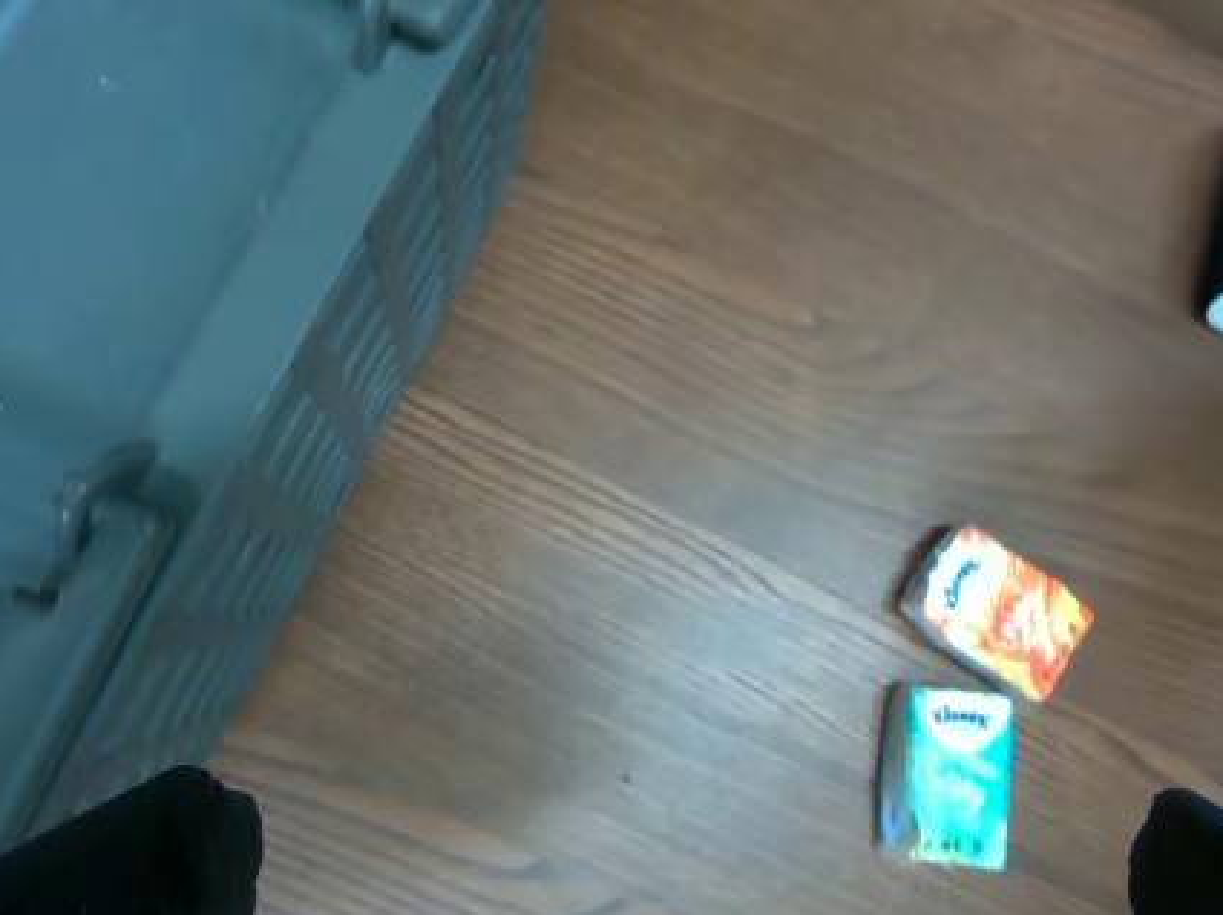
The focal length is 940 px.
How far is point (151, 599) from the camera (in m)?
0.189
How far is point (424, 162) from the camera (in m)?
0.246
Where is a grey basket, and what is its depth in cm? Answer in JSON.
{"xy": [130, 182], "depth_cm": 39.3}
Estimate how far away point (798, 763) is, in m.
0.426
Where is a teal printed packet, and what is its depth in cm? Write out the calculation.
Pixel: (951, 726)
Opposite edges: (939, 860), (953, 691)
Size in the image = √((953 − 939)² + (860 − 691)²) = 170 px
Physical size ≈ 7.3 cm
Distance from the camera = focal length × physical size ÷ size in the image = 940 × 7.3 ÷ 170 = 40.4 cm
